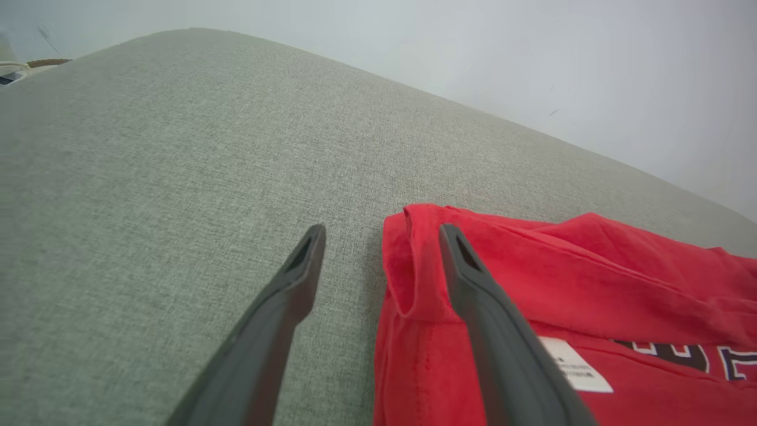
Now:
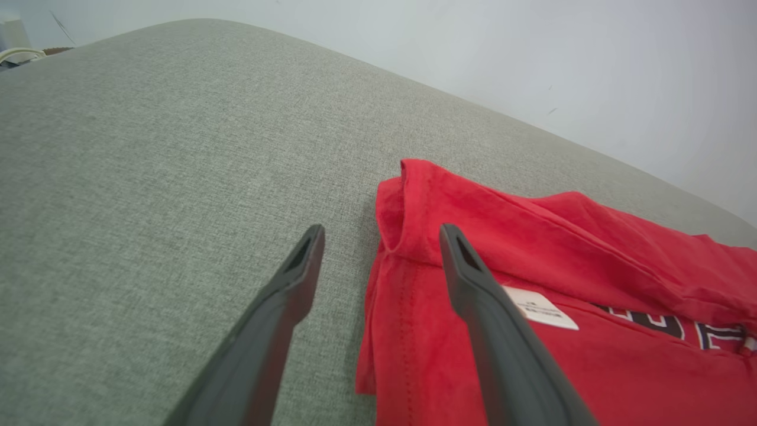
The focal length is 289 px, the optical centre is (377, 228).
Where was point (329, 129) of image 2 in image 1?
[327, 152]
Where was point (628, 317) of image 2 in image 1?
[652, 350]
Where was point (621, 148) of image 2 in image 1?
[624, 149]
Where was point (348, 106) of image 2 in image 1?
[346, 124]
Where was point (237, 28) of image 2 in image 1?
[226, 39]
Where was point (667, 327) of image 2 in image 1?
[692, 357]
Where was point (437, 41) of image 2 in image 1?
[435, 44]
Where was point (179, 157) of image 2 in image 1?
[163, 196]
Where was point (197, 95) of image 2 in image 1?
[182, 120]
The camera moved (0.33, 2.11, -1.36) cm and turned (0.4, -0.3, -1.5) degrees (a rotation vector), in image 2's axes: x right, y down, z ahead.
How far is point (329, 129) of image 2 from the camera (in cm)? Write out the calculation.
In image 1: (327, 152)
Lens distortion: small
Corrected for the turn = (327, 152) rotated by (-0.4, 0.3, 1.5) degrees = (331, 153)
Parallax in y = 153 - 129 = 24 px
Pixels from centre = 153 - 228 = -75 px
Depth = (focal length × move down - pixels from centre × move ahead) / parallax = (289 × 2.11 - (-75) × (-1.36)) / 24 = (609.79 - 102) / 24 = 507.79 / 24 = 21.2 cm
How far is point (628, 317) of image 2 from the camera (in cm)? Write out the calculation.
In image 1: (652, 350)
Lens distortion: too large to triangulate
Estimated depth ≈ 16.8 cm
